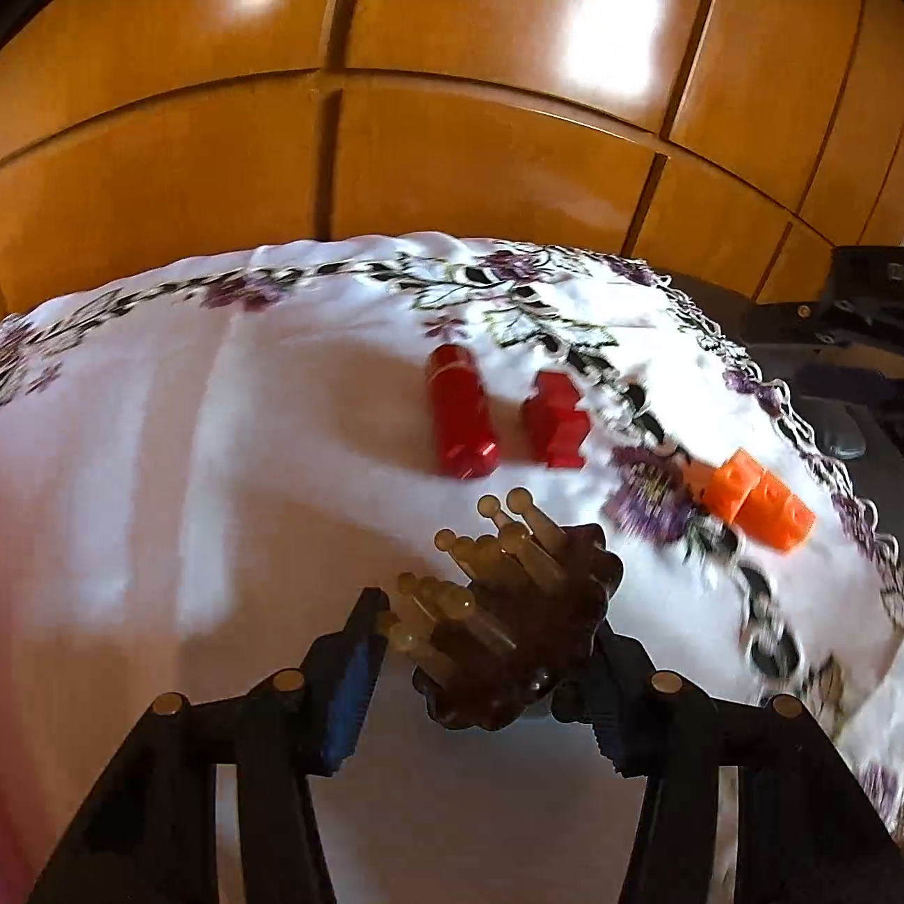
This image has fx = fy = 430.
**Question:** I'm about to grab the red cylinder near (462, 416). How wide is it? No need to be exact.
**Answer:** 2 cm.

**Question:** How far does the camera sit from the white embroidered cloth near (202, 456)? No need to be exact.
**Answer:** 15 cm.

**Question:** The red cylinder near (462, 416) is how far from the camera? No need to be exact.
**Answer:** 17 cm.

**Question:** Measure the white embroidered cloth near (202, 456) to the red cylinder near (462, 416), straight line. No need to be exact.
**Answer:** 11 cm.

